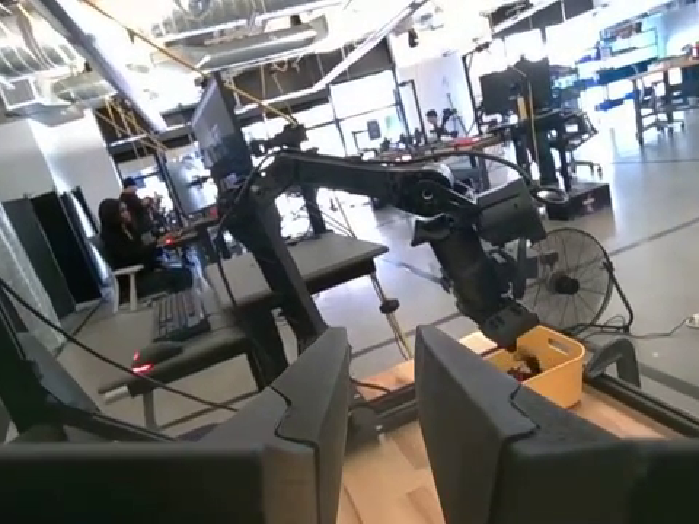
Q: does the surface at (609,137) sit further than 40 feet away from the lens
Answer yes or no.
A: no
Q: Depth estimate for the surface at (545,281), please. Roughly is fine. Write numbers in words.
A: eight feet
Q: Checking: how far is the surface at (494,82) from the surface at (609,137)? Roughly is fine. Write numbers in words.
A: six feet
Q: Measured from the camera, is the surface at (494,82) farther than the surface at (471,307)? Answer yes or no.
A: yes
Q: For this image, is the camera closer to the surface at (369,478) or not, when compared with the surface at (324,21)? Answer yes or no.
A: yes
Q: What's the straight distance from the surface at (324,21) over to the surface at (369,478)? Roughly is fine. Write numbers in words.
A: eighteen feet
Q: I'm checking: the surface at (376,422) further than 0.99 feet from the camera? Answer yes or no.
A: yes
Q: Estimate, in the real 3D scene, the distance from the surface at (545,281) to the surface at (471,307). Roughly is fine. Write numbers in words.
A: six feet
